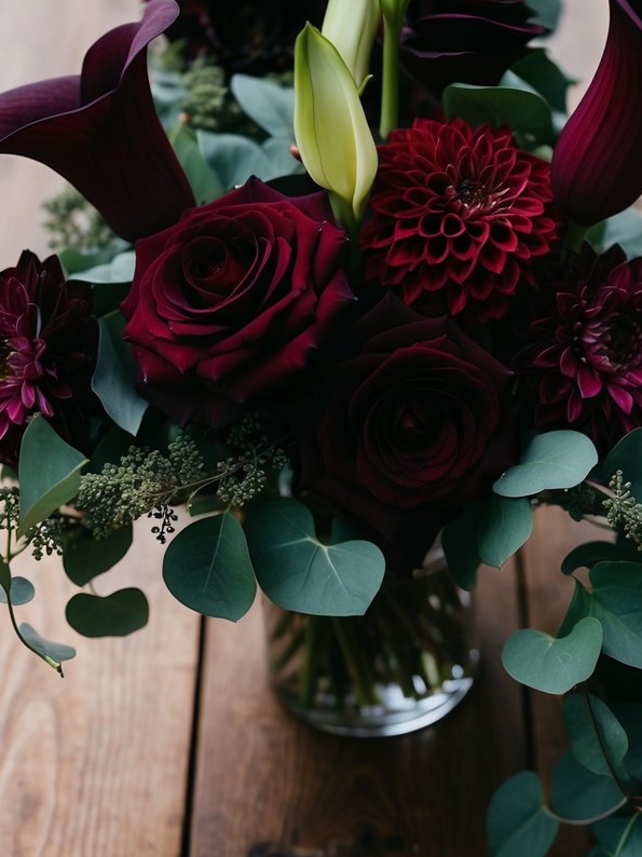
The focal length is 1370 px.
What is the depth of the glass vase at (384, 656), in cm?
75.9
